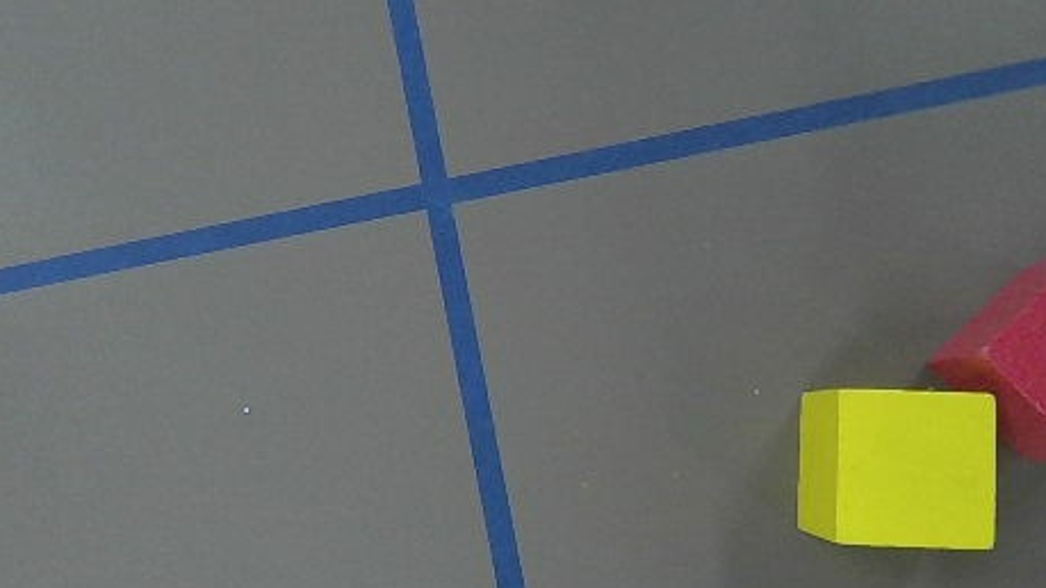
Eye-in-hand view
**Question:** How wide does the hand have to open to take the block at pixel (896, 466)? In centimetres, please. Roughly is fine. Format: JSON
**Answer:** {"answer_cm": 6}

